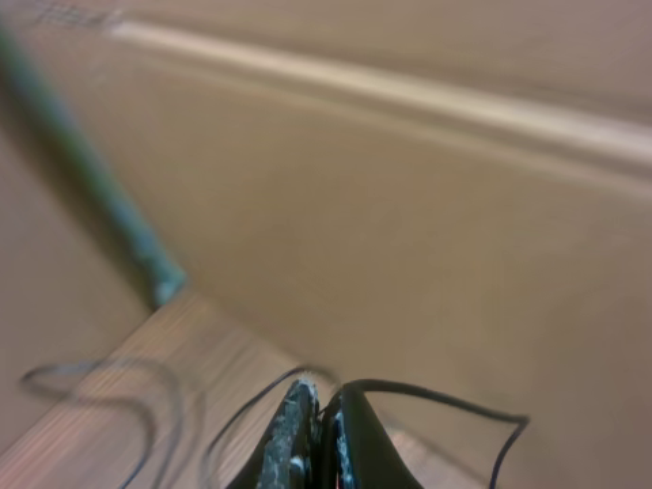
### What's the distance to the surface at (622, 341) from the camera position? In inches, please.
roughly 7.8 inches

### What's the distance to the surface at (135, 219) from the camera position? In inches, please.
roughly 23.9 inches

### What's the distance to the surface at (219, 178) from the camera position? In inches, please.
roughly 13.9 inches

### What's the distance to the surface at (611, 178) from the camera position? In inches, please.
roughly 5.8 inches

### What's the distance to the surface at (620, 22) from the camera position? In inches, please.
roughly 4.6 inches

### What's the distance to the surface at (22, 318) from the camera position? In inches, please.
roughly 21.1 inches

